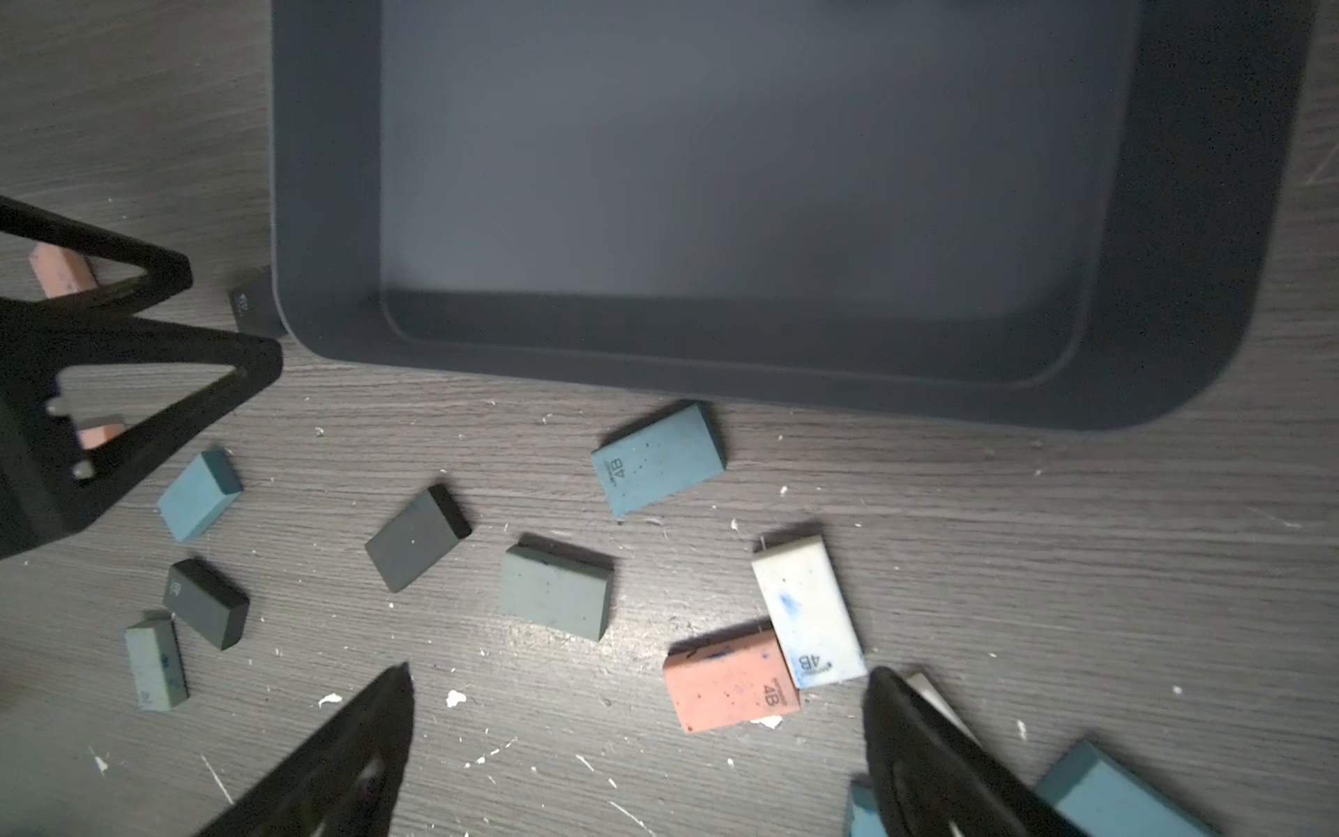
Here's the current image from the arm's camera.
the dark grey block eraser seen at (429,527)_width: 2.5 centimeters.
the dark grey block eraser seen at (429,527) distance to camera: 20.2 centimeters.
